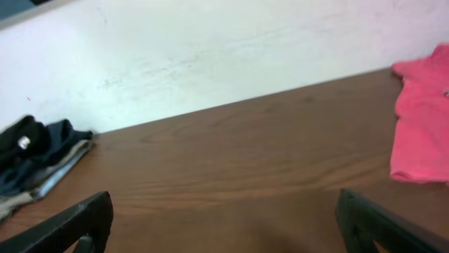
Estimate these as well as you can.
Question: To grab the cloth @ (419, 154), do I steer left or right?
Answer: My answer: right.

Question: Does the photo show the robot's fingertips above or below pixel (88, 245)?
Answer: In the photo, the robot's fingertips are above pixel (88, 245).

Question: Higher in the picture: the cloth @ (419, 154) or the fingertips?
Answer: The cloth @ (419, 154) is higher in the picture.

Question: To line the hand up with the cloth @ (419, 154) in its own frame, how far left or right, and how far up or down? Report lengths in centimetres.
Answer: Move the gripper 26.8 centimetres to the right and 9.3 centimetres down.

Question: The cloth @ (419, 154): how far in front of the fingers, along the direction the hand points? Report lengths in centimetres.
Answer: About 19.3 centimetres along the axis.

